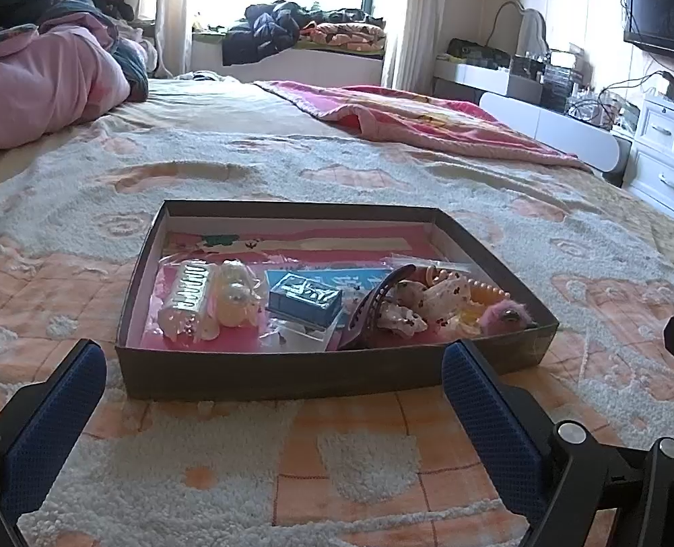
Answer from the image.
Range to pixel 607,126 in inches?

In this image, the depth of pixel 607,126 is roughly 69.1 inches.

please estimate depth for pixel 406,349
Answer in inches.

By my estimate, pixel 406,349 is 9.3 inches from the camera.

Roughly how far is pixel 372,52 from pixel 238,242 in the actual scene in inches?

The segment joining pixel 372,52 and pixel 238,242 has a length of 110.0 inches.

Measure the straight-line distance from pixel 522,47 to pixel 406,349. Answer in inches.

A string stretched from pixel 522,47 to pixel 406,349 would measure 120.2 inches.

Report the point-to-point distance between pixel 607,126 and pixel 285,191. Answer in inches.

The distance of pixel 607,126 from pixel 285,191 is about 80.5 inches.

Quick one: depth of pixel 372,52 in inches?

In camera coordinates, pixel 372,52 has a depth of 106.1 inches.

Say the depth of pixel 285,191. Answer in inches.

In camera coordinates, pixel 285,191 has a depth of 21.5 inches.

